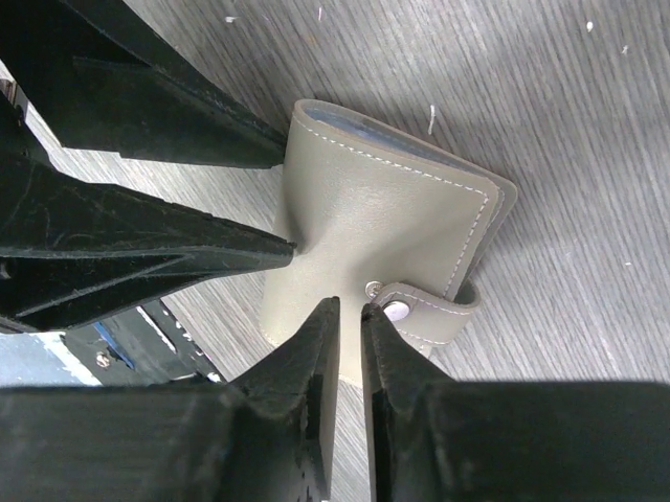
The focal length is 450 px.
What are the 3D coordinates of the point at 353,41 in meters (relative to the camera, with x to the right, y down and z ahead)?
(0.006, -0.067, 0.145)

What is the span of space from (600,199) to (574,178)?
0.037ft

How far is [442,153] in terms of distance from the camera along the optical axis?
0.151m

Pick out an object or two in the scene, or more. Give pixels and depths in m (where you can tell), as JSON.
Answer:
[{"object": "card holder", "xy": [380, 220], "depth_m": 0.142}, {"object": "grey wood-grain tabletop", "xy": [600, 157], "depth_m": 0.136}, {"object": "strap", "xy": [438, 314], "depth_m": 0.153}, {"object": "snap button", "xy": [397, 309]}]

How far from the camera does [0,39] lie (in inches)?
4.47

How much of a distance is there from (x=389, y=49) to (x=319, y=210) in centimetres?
5.5

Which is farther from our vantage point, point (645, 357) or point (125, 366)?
point (125, 366)

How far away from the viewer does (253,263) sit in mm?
151

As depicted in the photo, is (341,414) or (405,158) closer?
(405,158)

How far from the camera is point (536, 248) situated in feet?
0.520

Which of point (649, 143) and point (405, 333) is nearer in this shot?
point (649, 143)

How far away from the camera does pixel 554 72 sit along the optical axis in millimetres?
129

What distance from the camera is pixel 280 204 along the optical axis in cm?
16.4

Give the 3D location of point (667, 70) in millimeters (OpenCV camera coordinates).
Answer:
(91, -49, 119)

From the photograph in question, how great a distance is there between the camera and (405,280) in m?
0.150

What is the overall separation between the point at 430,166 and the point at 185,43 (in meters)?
0.104

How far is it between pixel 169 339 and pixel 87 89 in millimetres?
175

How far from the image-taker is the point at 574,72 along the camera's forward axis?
5.00 inches
